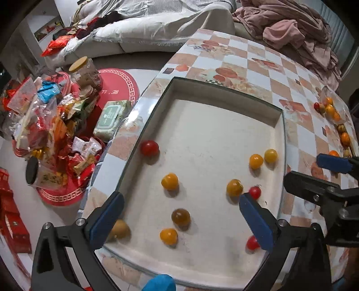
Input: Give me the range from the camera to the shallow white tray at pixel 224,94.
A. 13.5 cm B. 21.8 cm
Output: B
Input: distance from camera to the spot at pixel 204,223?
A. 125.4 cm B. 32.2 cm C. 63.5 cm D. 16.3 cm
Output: D
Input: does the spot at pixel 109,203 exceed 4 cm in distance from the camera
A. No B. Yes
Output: B
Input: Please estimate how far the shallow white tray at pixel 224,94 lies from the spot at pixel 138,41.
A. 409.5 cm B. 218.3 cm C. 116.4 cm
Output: C
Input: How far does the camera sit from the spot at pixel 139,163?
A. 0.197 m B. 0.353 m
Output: A
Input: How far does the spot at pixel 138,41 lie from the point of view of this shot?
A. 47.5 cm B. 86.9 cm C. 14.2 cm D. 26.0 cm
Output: B
